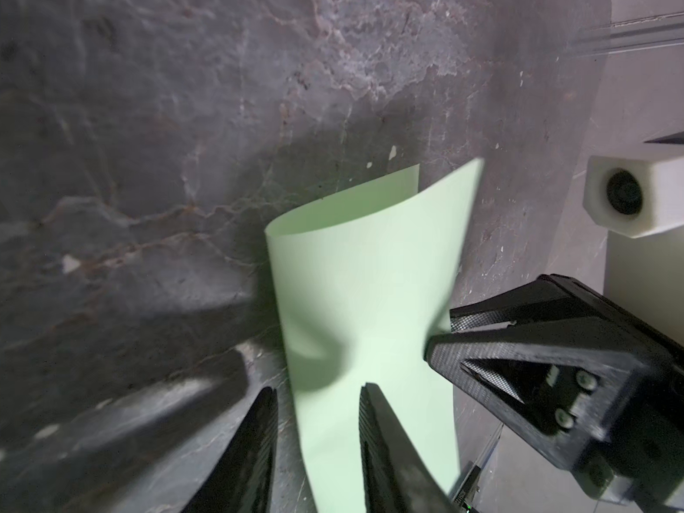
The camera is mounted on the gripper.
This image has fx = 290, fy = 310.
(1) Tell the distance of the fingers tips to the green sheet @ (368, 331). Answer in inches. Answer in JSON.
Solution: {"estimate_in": 1.3}
